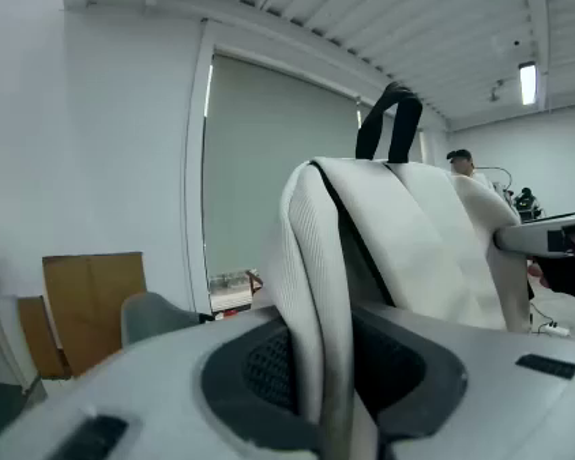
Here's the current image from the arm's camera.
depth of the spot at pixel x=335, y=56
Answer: I'd say 5.2 ft.
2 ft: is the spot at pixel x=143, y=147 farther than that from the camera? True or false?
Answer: True.
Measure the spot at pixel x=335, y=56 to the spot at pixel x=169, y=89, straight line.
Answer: About 5.2 ft.
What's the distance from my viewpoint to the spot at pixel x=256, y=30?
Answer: Roughly 4.1 ft.
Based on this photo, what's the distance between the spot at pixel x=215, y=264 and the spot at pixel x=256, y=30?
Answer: Approximately 6.3 ft.
